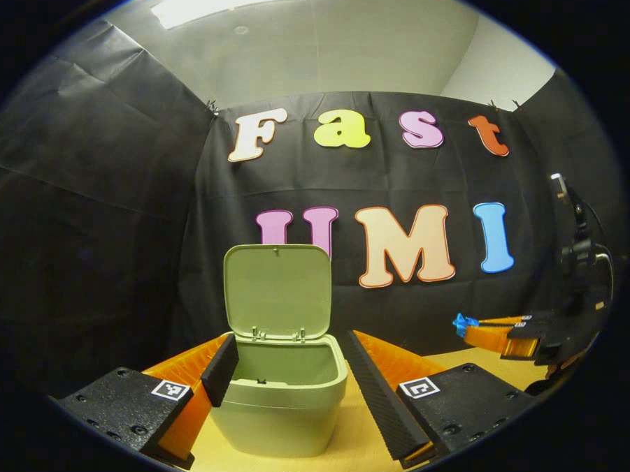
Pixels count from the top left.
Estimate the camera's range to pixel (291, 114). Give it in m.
0.869
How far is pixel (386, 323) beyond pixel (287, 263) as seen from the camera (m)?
0.336
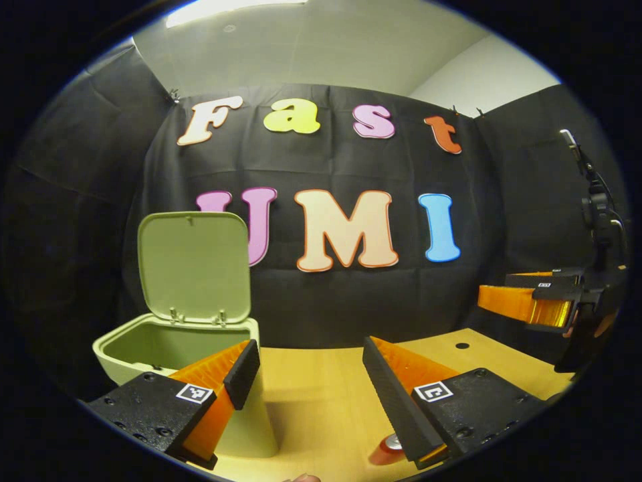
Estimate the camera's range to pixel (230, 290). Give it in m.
0.302
